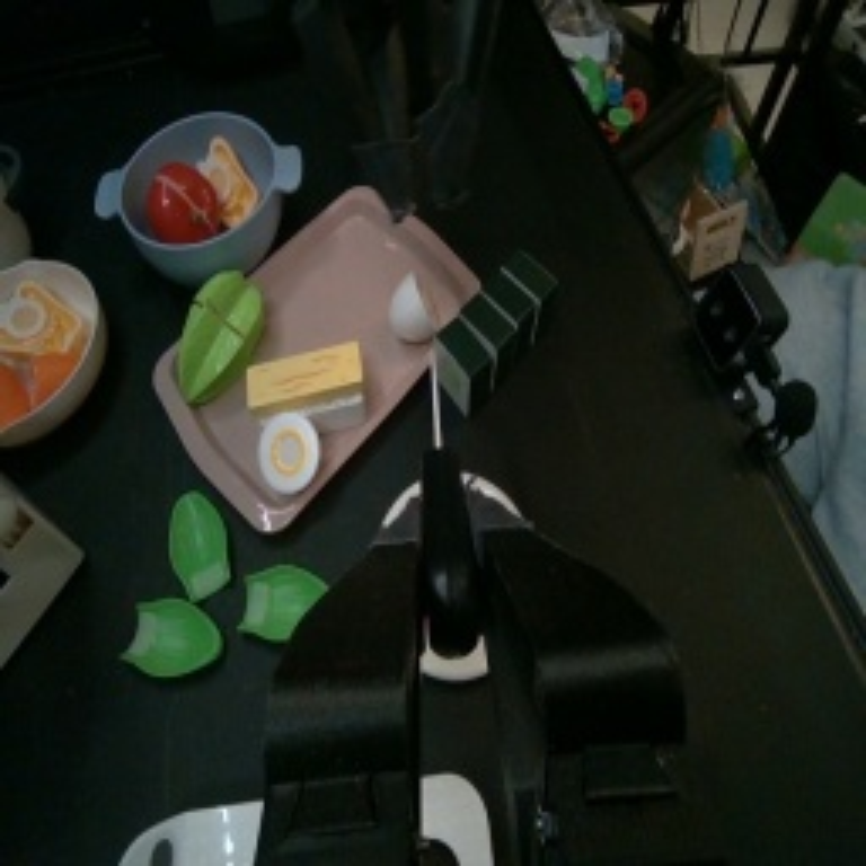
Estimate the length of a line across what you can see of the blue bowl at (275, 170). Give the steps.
Actual size: about 12.0 cm
Edges: (153, 139), (268, 248)
Size in the image = sqrt((268 - 153)^2 + (248 - 139)^2) = 158 px
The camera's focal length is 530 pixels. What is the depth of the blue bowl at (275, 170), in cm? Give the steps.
Distance = focal length * actual size / size in the image = 530 * 12.0 / 158 = 40.3 cm
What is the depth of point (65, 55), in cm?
54.3
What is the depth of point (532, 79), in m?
0.52
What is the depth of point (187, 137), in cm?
42.5
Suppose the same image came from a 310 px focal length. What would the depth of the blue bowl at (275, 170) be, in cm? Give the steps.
Distance = focal length * actual size / size in the image = 310 * 12.0 / 158 = 23.5 cm
